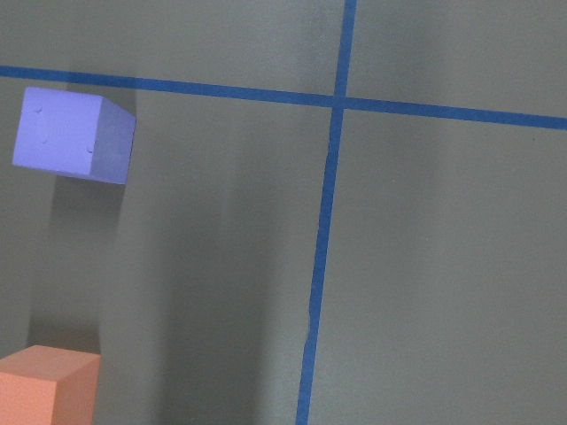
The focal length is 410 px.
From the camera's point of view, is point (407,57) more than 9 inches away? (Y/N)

Y.

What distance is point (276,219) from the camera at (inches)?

Somewhere near 13.8 inches.

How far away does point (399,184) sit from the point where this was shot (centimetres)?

I'd estimate 34.5 centimetres.

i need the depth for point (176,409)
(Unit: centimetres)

Close to 34.6 centimetres.

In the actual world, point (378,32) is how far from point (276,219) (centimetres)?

Approximately 18.4 centimetres.

